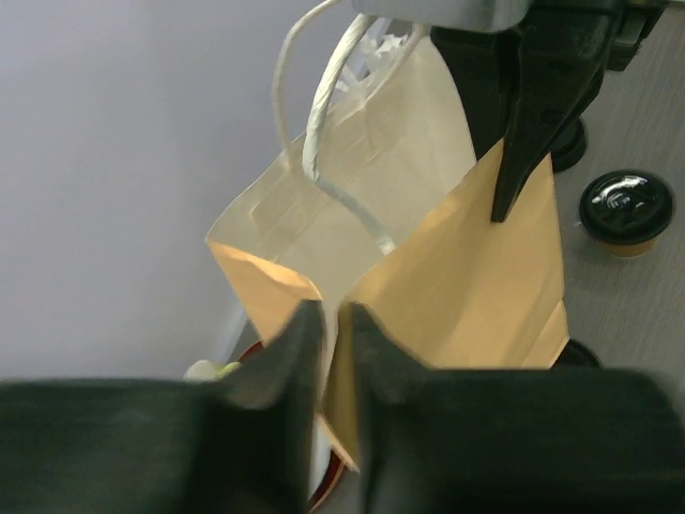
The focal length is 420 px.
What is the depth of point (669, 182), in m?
0.528
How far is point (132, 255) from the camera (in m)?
0.694
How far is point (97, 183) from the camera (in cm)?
62.9
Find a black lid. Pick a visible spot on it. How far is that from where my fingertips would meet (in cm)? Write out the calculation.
Where the fingertips would meet: at (333, 310), depth ≈ 14.9 cm
Black lid: at (626, 203), depth ≈ 44.9 cm
Forward = object depth − fingertip depth = 44.9 − 14.9 = 30.0 cm
Right of the fingertips ≈ 30.9 cm
Down from the fingertips ≈ -7.8 cm
Distance = √(forward² + right² + down²) = √(30.0² + 30.9² + (-7.8)²) = 43.8 cm
